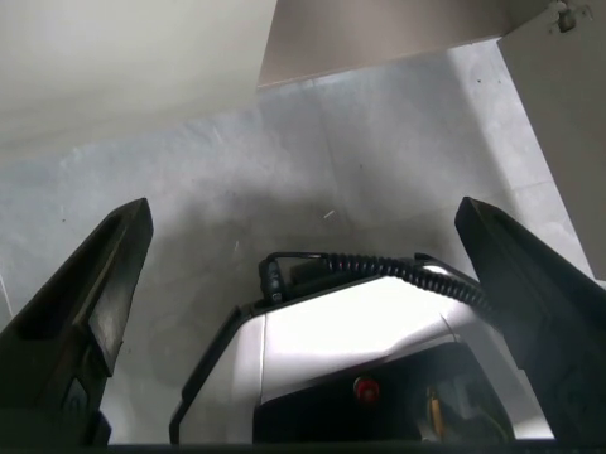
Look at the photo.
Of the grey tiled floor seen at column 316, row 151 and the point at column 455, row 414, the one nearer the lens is the point at column 455, row 414.
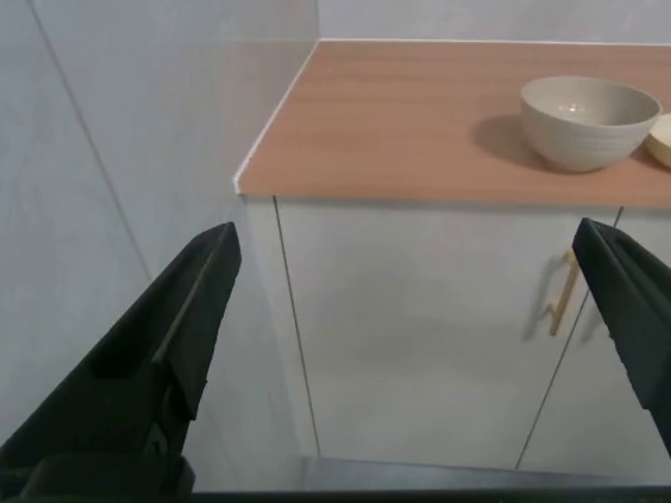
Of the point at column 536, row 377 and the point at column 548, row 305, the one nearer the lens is the point at column 548, row 305.
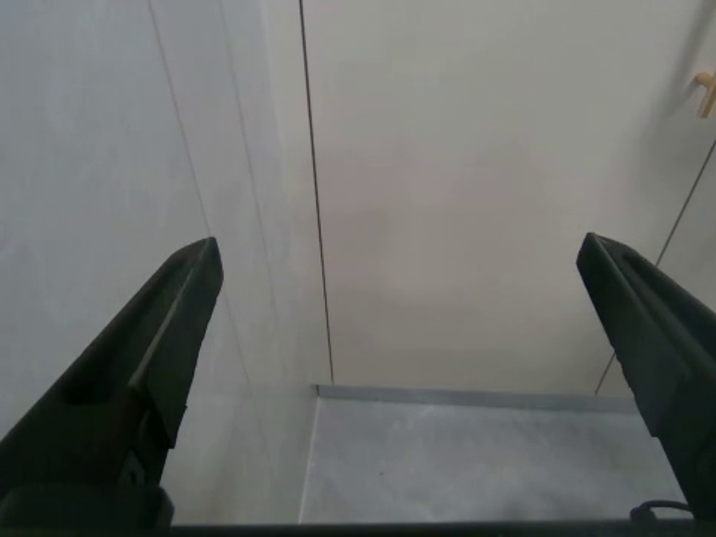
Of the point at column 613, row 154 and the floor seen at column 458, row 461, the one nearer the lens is the point at column 613, row 154.
